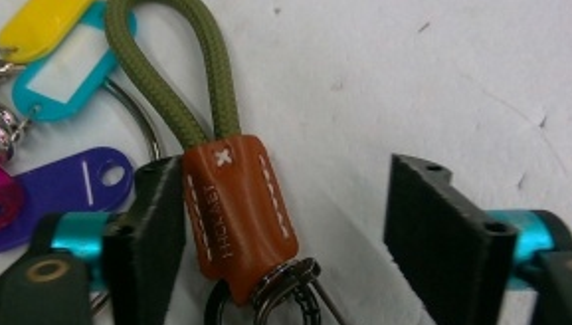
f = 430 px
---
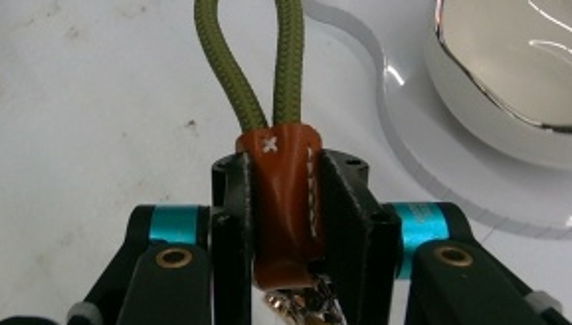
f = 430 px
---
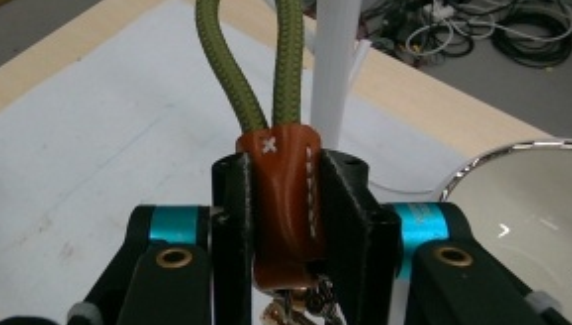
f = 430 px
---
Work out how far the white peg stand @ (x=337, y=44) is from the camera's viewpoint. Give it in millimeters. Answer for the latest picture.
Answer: About 208 mm from the camera.
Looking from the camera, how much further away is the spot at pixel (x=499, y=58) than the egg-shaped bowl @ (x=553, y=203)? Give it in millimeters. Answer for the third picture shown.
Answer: My estimate is 1094 mm.
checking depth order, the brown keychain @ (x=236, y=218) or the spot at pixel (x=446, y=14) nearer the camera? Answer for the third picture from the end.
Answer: The brown keychain @ (x=236, y=218), I think.
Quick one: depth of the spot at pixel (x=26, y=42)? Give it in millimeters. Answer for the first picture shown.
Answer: Maybe 119 mm.
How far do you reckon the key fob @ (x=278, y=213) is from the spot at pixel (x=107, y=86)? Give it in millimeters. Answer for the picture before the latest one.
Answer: I'd say 233 mm.
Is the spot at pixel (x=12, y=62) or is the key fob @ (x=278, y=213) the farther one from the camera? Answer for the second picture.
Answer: The spot at pixel (x=12, y=62) is the farther one.
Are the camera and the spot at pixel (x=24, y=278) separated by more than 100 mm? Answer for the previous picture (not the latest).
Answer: Yes.
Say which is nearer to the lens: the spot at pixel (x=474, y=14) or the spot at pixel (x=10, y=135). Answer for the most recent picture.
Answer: The spot at pixel (x=10, y=135) is nearer the lens.
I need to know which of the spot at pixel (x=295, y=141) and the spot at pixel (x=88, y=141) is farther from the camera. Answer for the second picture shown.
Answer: The spot at pixel (x=88, y=141) is the farther one.
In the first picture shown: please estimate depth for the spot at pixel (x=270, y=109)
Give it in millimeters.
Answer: It's about 125 mm away.
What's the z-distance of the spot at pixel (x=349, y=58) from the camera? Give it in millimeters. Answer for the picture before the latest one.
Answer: I'd estimate 298 mm.
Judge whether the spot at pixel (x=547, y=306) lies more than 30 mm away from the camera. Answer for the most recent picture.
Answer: Yes.
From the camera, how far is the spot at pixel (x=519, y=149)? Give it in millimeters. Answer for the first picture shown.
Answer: I'd say 123 mm.
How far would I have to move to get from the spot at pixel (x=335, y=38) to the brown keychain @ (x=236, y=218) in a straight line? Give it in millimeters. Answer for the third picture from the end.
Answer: Somewhere around 66 mm.
